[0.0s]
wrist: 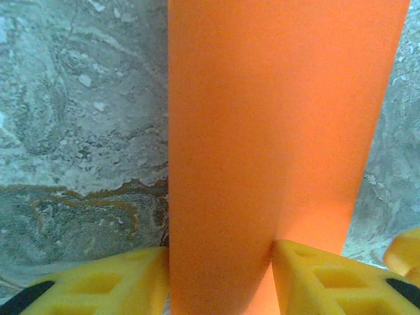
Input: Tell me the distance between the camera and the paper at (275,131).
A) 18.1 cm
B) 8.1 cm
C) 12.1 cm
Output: B)
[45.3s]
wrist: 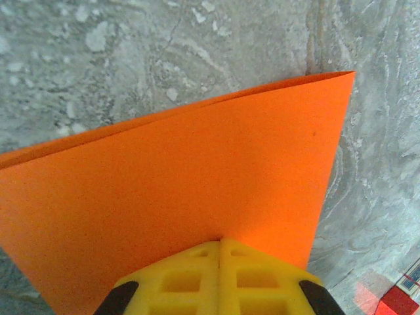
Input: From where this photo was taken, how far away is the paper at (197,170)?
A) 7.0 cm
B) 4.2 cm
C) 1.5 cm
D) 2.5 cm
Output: A)
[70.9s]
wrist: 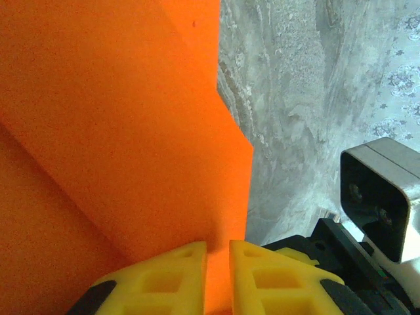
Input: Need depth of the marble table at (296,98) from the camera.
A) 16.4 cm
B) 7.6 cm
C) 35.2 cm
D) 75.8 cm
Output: A)
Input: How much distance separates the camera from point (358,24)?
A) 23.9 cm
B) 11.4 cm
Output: A)
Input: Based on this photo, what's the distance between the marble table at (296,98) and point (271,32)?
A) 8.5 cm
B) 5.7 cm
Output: B)
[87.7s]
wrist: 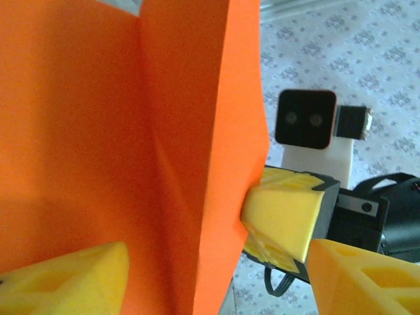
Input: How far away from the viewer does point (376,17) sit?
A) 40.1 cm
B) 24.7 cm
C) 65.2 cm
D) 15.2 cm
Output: C)
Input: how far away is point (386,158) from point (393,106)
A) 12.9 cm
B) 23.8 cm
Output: A)
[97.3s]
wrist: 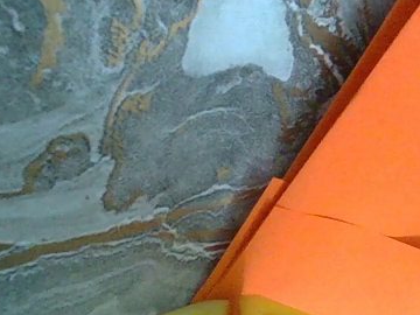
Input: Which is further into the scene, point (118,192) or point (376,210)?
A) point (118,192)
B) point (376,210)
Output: B)
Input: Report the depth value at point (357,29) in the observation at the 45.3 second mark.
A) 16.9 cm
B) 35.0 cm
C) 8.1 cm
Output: C)
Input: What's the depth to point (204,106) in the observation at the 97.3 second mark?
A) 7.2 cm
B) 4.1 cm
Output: A)
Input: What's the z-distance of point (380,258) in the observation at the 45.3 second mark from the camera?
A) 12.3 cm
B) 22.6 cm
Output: B)
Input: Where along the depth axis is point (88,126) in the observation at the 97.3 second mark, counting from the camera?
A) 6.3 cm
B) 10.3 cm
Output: A)
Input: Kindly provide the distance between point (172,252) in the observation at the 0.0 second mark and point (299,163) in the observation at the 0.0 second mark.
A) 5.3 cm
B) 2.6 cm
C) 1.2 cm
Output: A)
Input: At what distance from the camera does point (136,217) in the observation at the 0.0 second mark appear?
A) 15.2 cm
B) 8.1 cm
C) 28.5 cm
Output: B)
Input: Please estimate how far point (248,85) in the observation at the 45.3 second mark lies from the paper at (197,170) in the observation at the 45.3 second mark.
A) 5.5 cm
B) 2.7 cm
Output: B)
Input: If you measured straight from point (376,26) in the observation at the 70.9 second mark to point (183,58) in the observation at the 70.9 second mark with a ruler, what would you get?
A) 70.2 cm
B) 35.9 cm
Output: B)
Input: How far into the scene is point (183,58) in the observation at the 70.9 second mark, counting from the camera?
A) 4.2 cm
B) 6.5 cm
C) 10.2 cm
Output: B)
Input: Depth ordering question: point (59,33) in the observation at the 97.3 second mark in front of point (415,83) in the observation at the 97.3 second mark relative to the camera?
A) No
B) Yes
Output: B)
